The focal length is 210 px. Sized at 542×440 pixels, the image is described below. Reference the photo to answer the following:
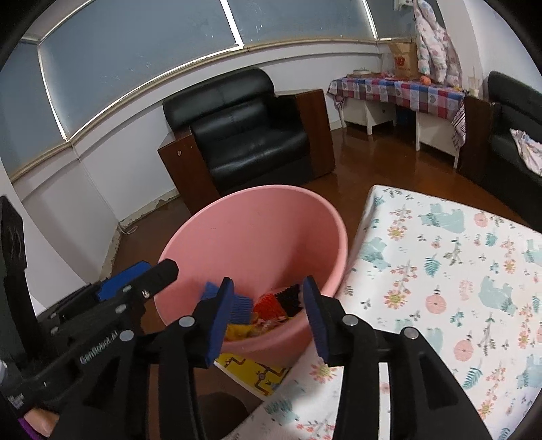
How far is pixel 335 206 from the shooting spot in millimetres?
1032

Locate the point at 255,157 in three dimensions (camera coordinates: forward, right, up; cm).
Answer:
(99.0, -7.2, 36.0)

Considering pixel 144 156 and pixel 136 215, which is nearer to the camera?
pixel 144 156

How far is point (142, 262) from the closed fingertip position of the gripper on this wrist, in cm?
12.7

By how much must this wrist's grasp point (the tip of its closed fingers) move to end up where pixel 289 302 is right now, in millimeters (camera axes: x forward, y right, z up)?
(242, 34, -98)

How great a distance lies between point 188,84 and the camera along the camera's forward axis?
1170 mm

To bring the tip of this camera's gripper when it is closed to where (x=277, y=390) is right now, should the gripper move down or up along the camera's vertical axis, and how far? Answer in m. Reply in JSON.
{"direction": "down", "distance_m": 0.094}

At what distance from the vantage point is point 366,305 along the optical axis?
16.7 cm

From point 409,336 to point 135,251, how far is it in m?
1.55

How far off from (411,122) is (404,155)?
67.8 centimetres

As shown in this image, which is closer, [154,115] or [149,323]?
[149,323]

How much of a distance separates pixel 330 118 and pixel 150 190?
1.82m

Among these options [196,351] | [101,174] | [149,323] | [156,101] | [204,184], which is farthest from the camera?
[101,174]

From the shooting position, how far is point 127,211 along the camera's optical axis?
154.4 centimetres

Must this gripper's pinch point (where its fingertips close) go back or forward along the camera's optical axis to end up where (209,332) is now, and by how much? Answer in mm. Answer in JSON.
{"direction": "back", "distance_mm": 55}

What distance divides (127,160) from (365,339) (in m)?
1.82

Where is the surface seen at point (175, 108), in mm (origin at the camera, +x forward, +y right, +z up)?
(1139, -641, 831)

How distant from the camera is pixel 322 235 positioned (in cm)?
24.6

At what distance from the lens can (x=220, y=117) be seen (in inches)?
47.80

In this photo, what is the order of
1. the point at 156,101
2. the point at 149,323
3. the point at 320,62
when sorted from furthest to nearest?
1. the point at 320,62
2. the point at 156,101
3. the point at 149,323

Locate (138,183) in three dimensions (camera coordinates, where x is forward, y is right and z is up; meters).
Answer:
(1.464, -1.099, 0.394)

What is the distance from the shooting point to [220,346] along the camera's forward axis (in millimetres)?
78

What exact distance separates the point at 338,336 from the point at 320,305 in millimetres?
21

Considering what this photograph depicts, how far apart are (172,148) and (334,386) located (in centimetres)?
98.2

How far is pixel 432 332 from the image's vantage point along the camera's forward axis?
0.13m

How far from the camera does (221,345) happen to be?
79 millimetres

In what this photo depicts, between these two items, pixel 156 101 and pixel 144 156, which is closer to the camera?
pixel 156 101
